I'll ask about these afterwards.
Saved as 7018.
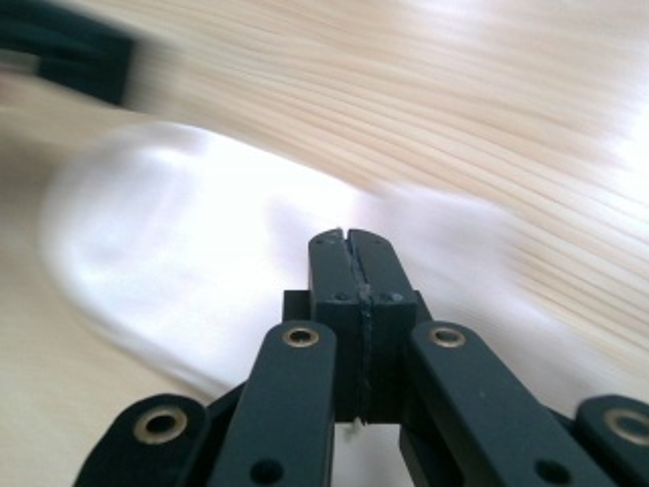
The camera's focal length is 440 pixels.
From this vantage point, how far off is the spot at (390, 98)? roughly 20.2 cm
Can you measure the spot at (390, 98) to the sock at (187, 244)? roughly 11.2 cm
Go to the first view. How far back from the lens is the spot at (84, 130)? roughly 21.1 cm
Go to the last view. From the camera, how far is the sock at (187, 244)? roughly 16.4 cm
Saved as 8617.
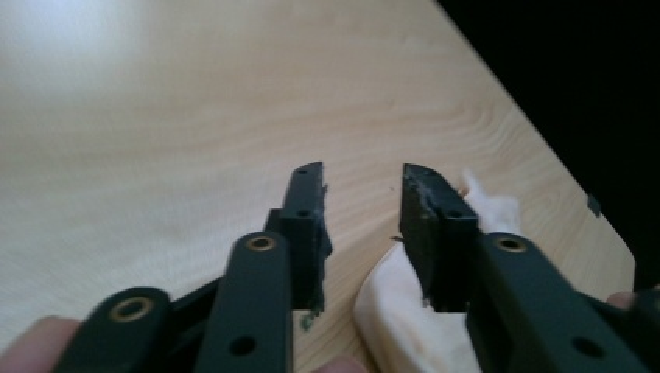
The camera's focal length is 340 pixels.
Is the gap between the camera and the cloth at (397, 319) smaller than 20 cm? yes
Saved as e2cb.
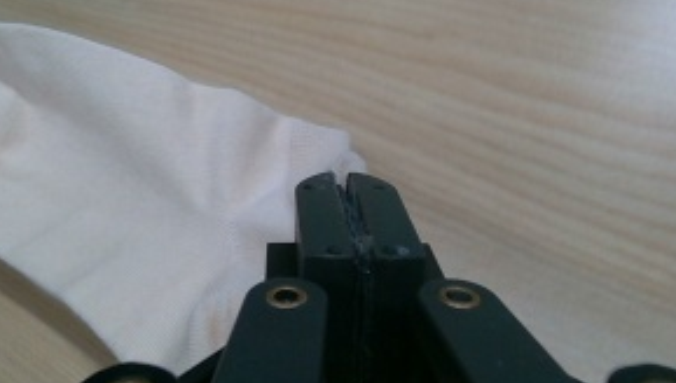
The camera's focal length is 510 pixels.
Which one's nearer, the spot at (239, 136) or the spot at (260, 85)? the spot at (239, 136)
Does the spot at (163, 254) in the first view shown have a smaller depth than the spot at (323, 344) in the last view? no
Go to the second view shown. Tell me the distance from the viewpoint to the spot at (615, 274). roughly 35.5 cm
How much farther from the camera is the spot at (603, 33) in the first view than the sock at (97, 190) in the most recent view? 4.6 cm
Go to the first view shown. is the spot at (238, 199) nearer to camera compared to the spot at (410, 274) no
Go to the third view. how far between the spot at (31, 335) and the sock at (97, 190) roughly 5.3 cm
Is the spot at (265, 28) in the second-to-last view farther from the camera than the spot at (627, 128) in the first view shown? yes
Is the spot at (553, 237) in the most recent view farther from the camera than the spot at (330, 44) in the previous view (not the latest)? no
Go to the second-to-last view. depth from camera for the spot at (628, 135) roughly 44.6 cm
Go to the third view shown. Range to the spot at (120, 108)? roughly 16.2 cm
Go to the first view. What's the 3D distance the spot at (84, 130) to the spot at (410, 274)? roughly 17.2 cm
